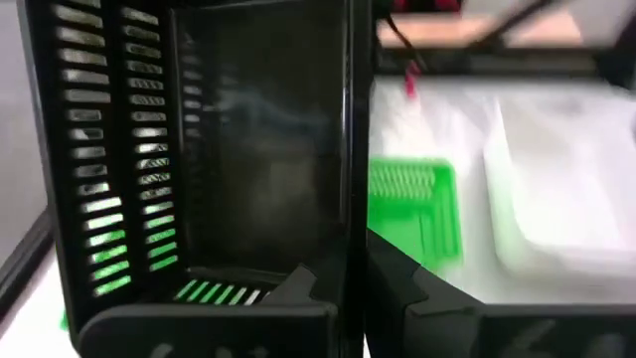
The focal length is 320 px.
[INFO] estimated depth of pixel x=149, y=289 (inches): 6
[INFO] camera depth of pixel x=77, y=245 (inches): 5
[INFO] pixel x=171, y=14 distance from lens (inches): 6
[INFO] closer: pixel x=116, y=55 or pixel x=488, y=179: pixel x=116, y=55
